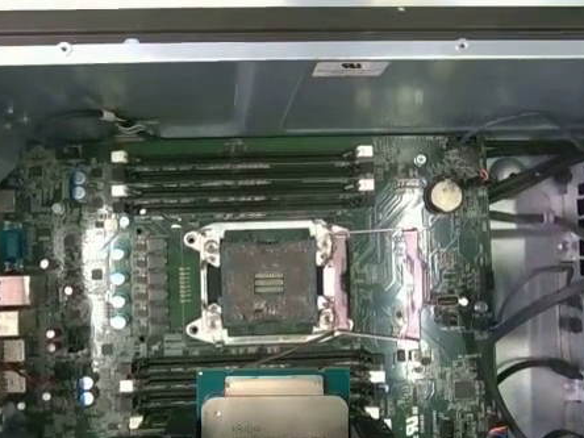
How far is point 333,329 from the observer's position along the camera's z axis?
324mm

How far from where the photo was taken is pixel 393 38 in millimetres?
189

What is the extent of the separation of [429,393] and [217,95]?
0.226m

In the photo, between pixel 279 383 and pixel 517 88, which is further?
pixel 517 88

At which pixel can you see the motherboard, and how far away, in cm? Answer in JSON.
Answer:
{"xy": [442, 351], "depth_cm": 33.6}

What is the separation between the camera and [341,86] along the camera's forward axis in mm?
248

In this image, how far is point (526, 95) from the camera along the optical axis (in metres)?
0.261

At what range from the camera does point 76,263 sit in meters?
0.311

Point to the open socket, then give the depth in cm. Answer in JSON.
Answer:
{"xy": [271, 286], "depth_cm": 32.2}

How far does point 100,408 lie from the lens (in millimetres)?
305

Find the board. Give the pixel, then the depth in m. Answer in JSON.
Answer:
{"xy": [75, 312], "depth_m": 0.308}

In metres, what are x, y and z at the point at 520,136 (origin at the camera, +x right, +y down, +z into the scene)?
(0.150, -0.055, 0.362)

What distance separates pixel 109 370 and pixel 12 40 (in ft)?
0.679

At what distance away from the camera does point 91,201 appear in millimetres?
315

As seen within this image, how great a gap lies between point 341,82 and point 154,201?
141mm

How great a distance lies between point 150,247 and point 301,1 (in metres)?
0.182

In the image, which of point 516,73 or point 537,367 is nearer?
point 516,73

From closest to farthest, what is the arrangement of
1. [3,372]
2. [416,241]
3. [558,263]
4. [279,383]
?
[279,383] → [3,372] → [416,241] → [558,263]

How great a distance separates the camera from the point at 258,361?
12.53 inches

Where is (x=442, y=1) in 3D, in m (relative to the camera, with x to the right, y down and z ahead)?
(0.052, -0.076, 0.190)
